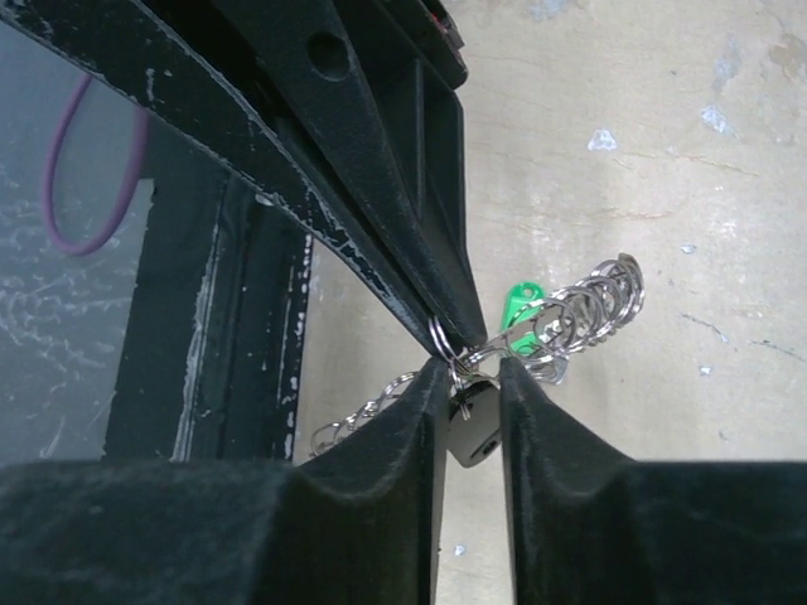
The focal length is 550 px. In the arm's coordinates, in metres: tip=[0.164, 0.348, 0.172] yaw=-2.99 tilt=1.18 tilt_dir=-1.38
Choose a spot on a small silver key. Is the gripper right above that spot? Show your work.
Small silver key: at (472, 426)
Going straight down, the gripper lands at: (506, 419)
Offset right in the image ~ -0.001 m
Offset up in the image ~ -0.015 m
Image right, in the arm's axes = (cos(yaw), sin(yaw)) = (cos(-2.99), sin(-2.99)) = (-0.989, -0.151)
Image up, in the arm's axes = (-sin(yaw), cos(yaw)) = (0.151, -0.989)
Move = offset right * image right + offset up * image up = -0.001 * (-0.989, -0.151) + (-0.015) * (0.151, -0.989) = (-0.001, 0.015) m
Target = tip + move = (0.164, 0.348) + (-0.001, 0.015) = (0.163, 0.363) m
Distance to move = sqrt((-0.001)**2 + 0.015**2) = 0.015 m
Lined up (within 0.02 m)? 0.015 < 0.02, so yes
